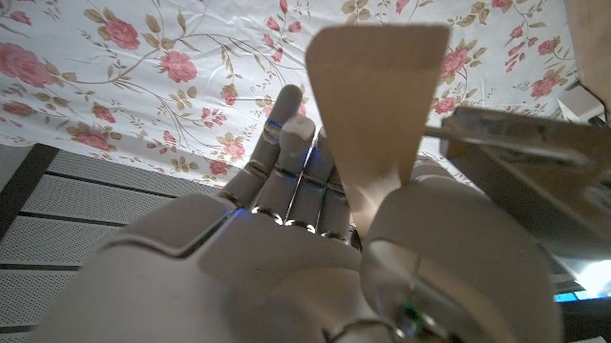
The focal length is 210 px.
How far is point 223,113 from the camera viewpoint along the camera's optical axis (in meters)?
0.502

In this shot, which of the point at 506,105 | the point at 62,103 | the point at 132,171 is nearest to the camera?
the point at 62,103

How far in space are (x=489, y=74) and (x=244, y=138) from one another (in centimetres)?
59.7

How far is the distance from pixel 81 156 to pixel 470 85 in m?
1.726

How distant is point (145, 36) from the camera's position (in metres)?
0.372

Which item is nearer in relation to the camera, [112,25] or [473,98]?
[112,25]

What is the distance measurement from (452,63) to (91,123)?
0.811 meters

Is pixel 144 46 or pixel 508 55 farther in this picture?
pixel 508 55

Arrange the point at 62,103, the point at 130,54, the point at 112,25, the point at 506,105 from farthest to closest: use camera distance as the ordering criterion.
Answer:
1. the point at 506,105
2. the point at 62,103
3. the point at 130,54
4. the point at 112,25

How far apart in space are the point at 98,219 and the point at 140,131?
0.896 m

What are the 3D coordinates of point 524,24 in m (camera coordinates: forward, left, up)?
(0.404, -0.410, 0.272)

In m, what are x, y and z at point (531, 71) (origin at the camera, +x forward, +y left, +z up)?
(0.489, -0.511, 0.228)

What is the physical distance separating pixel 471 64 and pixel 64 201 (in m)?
1.656

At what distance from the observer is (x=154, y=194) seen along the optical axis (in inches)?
49.39

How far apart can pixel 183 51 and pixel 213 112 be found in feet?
0.422

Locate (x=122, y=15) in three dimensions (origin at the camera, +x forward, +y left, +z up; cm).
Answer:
(34.6, 30.4, 24.6)

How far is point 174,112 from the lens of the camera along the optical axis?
49.0cm

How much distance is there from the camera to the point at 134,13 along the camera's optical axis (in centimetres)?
34.5

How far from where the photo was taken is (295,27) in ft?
1.233

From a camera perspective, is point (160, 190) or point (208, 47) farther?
point (160, 190)

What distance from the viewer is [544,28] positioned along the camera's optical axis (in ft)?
1.355

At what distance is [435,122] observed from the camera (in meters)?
0.578

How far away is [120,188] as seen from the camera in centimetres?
117.4
